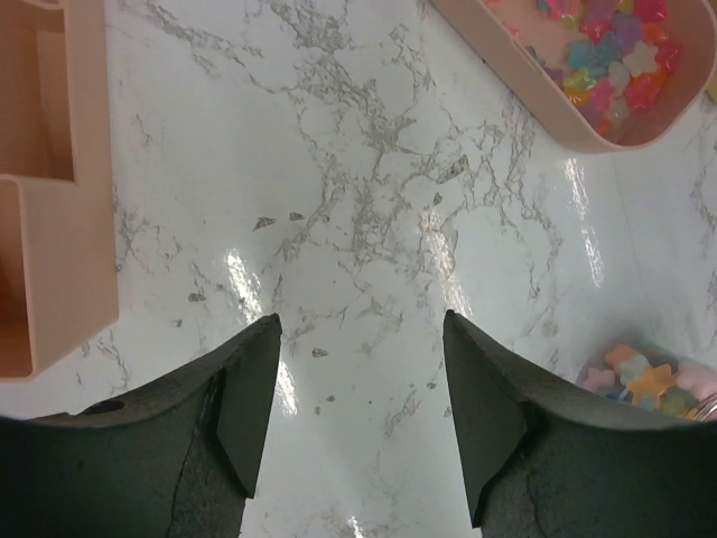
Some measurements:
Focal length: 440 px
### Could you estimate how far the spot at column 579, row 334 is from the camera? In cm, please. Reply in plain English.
Approximately 32.1 cm.

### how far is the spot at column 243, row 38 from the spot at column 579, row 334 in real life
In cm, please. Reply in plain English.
Estimated: 30.0 cm.

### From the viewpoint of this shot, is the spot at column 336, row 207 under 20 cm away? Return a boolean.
false

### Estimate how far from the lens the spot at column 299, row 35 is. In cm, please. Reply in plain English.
The depth is 25.9 cm.

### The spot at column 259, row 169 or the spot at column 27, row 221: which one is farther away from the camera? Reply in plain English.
The spot at column 259, row 169 is further.

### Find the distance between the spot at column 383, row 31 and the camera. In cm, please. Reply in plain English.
26.6 cm.

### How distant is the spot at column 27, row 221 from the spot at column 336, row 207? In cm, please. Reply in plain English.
Best guess: 15.8 cm.

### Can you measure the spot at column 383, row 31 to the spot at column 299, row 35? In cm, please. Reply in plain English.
Around 5.1 cm, point to point.

